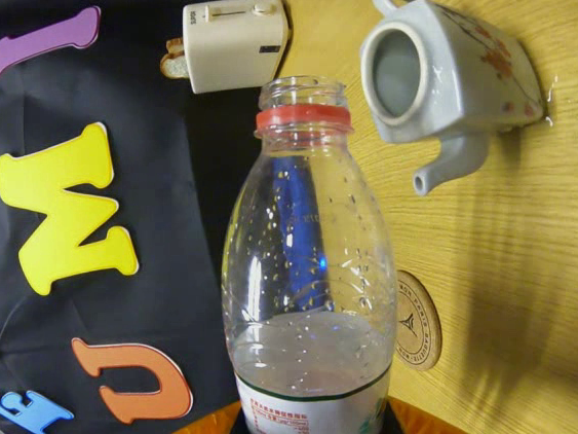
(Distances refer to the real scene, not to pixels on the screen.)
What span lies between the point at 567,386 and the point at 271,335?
0.583 ft

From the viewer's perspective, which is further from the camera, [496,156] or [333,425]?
[496,156]

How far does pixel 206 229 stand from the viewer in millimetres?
619

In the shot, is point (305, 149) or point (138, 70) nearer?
point (305, 149)

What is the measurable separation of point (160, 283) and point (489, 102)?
62.3cm

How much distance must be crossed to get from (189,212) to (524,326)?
0.58 metres

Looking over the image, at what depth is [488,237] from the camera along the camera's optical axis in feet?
0.59

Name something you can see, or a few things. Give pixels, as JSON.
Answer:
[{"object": "red neck ring", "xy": [303, 117]}]

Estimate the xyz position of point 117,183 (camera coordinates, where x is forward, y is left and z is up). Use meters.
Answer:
(0.583, 0.336, 0.087)

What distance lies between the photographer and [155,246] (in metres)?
0.60

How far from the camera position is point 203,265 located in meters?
0.62

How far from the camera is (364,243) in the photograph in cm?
9.4

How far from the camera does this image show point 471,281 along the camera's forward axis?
199 mm

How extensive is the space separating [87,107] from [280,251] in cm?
69.8

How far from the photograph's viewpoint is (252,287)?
0.300 feet

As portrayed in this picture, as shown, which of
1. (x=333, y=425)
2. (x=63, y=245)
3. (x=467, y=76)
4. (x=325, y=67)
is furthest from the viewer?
(x=63, y=245)

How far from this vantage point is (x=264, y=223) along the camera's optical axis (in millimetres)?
93

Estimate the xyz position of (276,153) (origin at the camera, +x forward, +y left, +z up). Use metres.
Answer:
(0.099, 0.004, 0.022)
